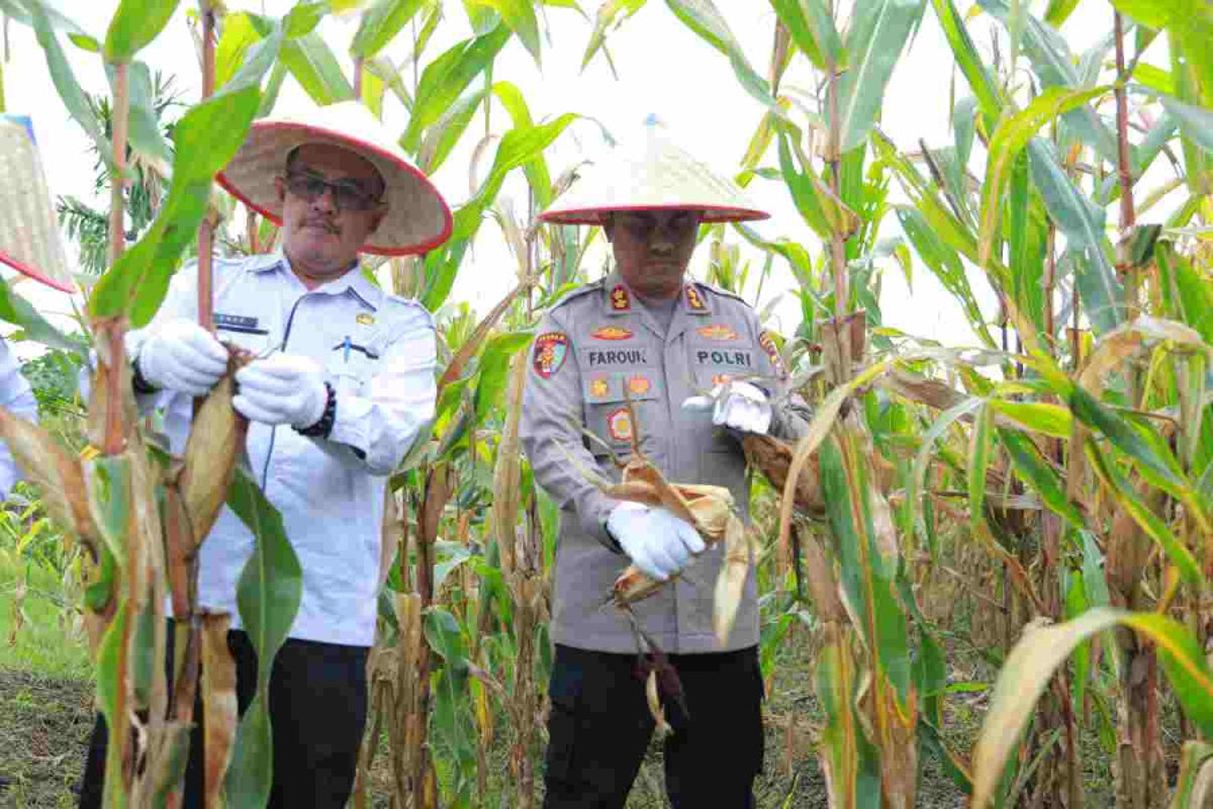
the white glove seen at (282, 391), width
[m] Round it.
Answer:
0.1 m
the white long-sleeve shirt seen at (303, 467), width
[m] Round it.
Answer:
0.5 m
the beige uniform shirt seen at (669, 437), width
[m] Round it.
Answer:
0.5 m
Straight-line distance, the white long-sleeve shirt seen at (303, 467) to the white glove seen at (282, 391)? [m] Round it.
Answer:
0.4 m
